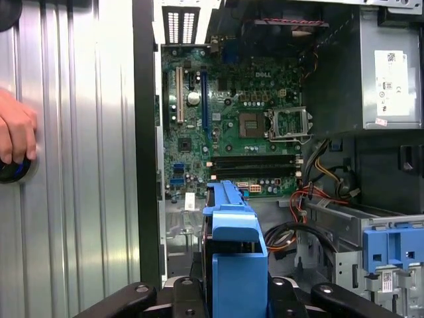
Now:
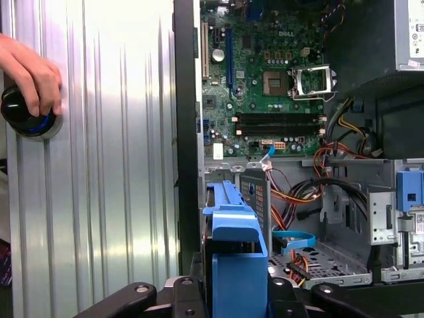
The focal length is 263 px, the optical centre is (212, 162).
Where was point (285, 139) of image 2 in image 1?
[261, 181]
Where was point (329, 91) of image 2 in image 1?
[305, 134]
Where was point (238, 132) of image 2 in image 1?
[212, 177]
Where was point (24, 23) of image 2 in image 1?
[1, 67]
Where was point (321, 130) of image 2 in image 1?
[297, 173]
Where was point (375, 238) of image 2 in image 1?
hidden
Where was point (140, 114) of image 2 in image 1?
[117, 155]
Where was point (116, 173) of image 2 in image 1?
[92, 215]
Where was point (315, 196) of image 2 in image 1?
[289, 241]
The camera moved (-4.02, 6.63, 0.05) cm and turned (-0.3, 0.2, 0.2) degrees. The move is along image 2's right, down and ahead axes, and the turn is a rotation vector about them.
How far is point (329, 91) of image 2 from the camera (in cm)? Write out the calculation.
Match in image 1: (305, 134)
Lens distortion: small
Corrected for the turn = (305, 134) rotated by (0.3, -0.2, -0.2) degrees = (304, 132)
Parallax in y = 132 - 91 = 41 px
Pixels from centre = 132 - 162 = -30 px
Depth = (focal length · move down - pixels from centre · move ahead) / parallax = (263 · 6.63 - (-30) · 0.05) / 41 = (1743.69 - (-1.5)) / 41 = 1745.19 / 41 = 42.6 cm
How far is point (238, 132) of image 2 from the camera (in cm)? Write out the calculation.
Match in image 1: (212, 177)
Lens distortion: small
Corrected for the turn = (212, 177) rotated by (0.3, -0.2, -0.2) degrees = (211, 176)
Parallax in y = 176 - 132 = 44 px
Pixels from centre = 176 - 162 = 14 px
Depth = (focal length · move down - pixels from centre · move ahead) / parallax = (263 · 6.63 - 14 · 0.05) / 44 = (1743.69 - 0.7) / 44 = 1742.99 / 44 = 39.6 cm
